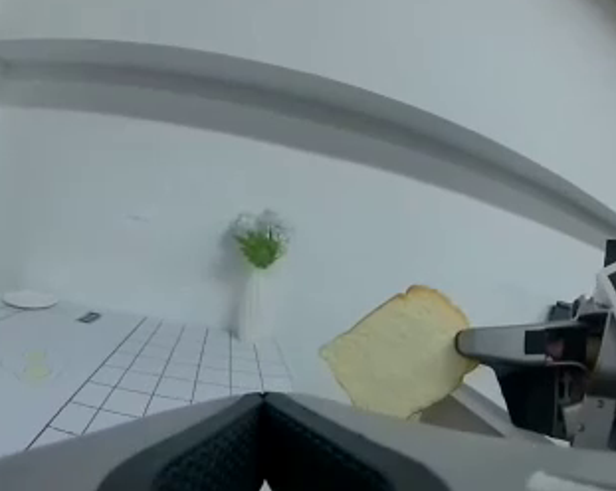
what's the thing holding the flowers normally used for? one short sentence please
a vase is used to hold and display flowers.
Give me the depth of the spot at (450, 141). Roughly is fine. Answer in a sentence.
I'd estimate 987 mm.
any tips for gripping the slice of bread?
hold it gently, don't squash it
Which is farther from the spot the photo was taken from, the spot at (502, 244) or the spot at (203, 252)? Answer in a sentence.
The spot at (502, 244) is further.
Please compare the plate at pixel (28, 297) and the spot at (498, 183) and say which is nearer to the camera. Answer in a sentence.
That's the plate at pixel (28, 297).
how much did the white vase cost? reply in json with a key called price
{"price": "can't tell from the photo"}
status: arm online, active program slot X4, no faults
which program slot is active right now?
slot X4
